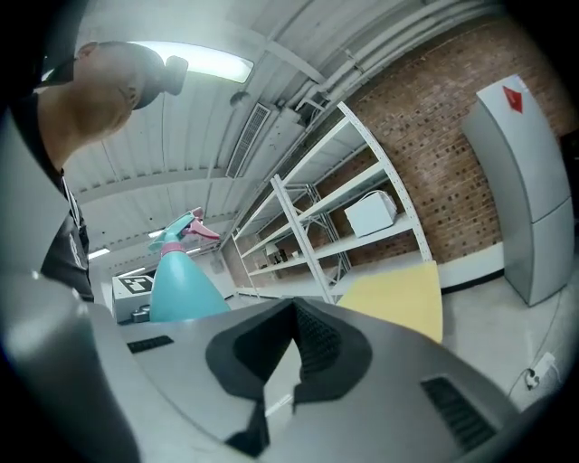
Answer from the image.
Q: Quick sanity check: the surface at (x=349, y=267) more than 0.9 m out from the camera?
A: Yes.
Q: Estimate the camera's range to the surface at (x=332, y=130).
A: 0.91 m.
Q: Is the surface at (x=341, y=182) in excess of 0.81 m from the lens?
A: Yes.
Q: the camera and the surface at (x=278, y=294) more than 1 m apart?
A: Yes.
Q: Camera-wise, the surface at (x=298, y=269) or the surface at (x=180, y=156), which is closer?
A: The surface at (x=180, y=156).
